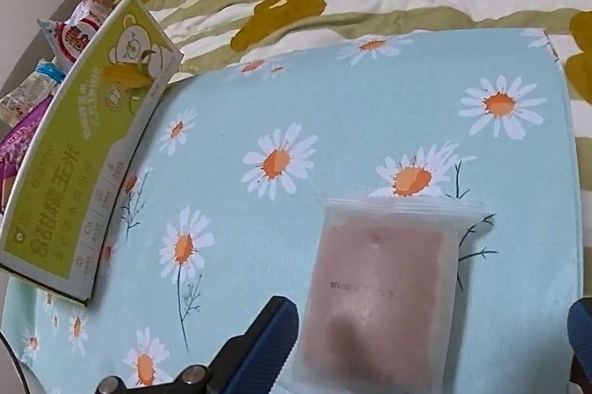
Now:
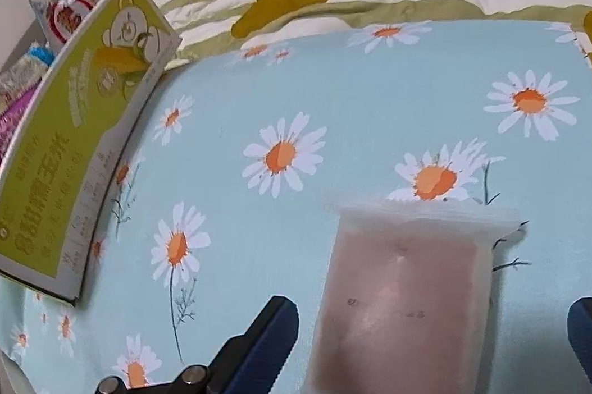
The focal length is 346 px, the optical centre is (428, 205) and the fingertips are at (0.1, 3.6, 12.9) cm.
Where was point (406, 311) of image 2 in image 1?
[380, 292]
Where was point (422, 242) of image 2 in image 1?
[393, 231]
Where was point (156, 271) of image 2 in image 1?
[165, 269]
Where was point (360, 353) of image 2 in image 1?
[341, 329]
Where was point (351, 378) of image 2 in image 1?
[334, 353]
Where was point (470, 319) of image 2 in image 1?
[437, 299]
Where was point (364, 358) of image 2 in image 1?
[345, 334]
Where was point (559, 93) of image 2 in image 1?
[528, 95]
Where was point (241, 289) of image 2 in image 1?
[243, 284]
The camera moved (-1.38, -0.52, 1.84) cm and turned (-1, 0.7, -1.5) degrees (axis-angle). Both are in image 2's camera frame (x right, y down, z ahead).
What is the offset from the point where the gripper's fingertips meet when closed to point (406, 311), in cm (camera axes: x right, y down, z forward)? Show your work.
Match in image 1: (380, 292)
Lens distortion: small
Without the rotation = (380, 292) rotated by (1, -0.7, 1.5) degrees = (374, 284)
Disparity in x = 374 − 406 = -32 px
Pixels from centre = 374 − 428 = -54 px
Depth = (focal length × move right − pixels from centre × move ahead) / disparity = (346 × (-1.38) − (-54) × 1.84) / (-32) = (-477.48 − (-99.36)) / (-32) = -378.12 / (-32) = 11.8 cm
Right of the camera ≈ -0.8 cm
Down from the camera ≈ 3.8 cm
From the fingertips = (right, down, depth) − fingertips = (-0.8, 3.8, 11.8) − (0.1, 3.6, 12.9) = (-0.9, 0.2, -1.1) cm
Between the fingers? yes
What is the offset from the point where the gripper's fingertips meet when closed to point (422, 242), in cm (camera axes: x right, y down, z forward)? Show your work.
Match in image 1: (393, 231)
Lens distortion: small
Without the rotation = (393, 231) rotated by (1, -0.7, 1.5) degrees = (388, 224)
Disparity in x = 388 − 422 = -34 px
Pixels from centre = 388 − 428 = -40 px
Depth = (focal length × move right − pixels from centre × move ahead) / disparity = (346 × (-1.38) − (-40) × 1.84) / (-34) = (-477.48 − (-73.6)) / (-34) = -403.88 / (-34) = 11.9 cm
Right of the camera = (x − centre x) × depth / focal length = (422 − 428) × 11.9 / 346 = -0.2 cm
Down from the camera = (y − centre y) × depth / focal length = (242 − 205) × 11.9 / 346 = 1.3 cm
From the fingertips = (right, down, depth) − fingertips = (-0.2, 1.3, 11.9) − (0.1, 3.6, 12.9) = (-0.3, -2.3, -1.0) cm
Between the fingers? no
